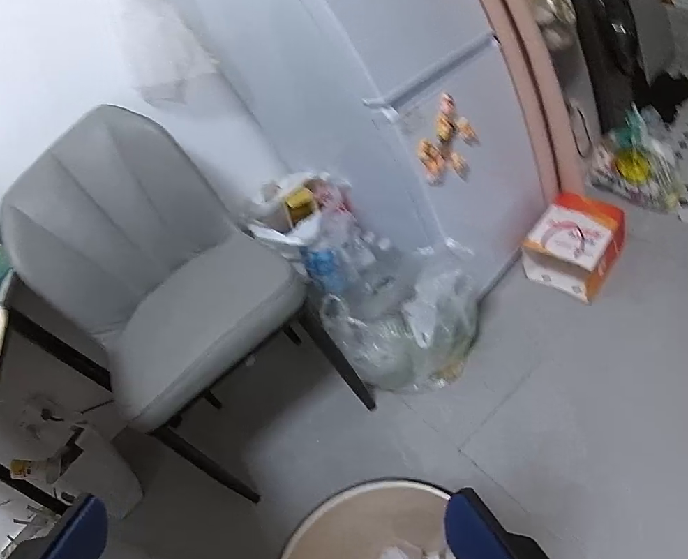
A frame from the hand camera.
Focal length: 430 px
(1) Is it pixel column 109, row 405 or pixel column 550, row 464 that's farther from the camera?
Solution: Pixel column 109, row 405
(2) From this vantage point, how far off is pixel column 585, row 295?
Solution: 95.2 centimetres
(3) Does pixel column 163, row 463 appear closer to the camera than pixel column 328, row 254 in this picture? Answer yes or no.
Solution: No
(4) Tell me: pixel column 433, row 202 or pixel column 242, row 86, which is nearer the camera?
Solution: Pixel column 433, row 202
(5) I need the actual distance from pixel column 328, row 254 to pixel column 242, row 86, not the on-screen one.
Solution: 51.3 centimetres
